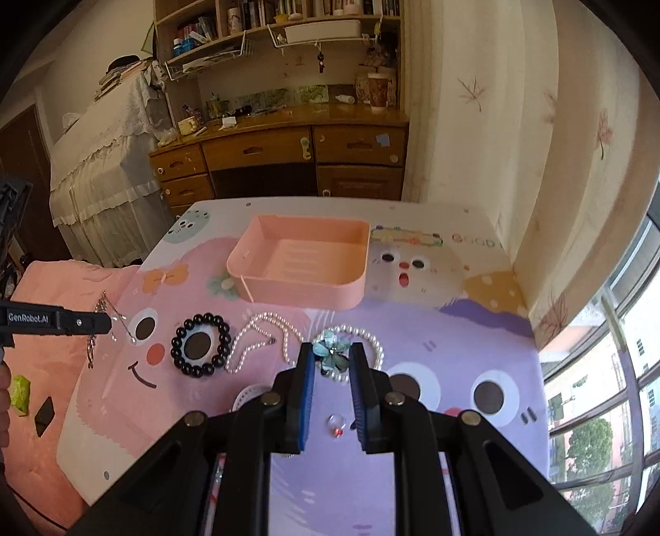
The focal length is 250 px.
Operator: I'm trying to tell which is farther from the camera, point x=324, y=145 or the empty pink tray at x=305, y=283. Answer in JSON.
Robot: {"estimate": "point x=324, y=145"}
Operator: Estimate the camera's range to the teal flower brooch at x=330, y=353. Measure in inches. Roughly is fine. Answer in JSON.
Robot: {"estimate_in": 5}
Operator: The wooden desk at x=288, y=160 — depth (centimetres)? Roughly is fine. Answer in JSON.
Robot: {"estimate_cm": 88}
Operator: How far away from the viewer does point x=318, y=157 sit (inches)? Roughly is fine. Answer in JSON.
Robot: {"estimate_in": 34}
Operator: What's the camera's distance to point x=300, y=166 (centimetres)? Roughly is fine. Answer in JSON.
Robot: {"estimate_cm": 90}
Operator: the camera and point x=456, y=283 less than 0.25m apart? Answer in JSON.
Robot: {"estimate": false}
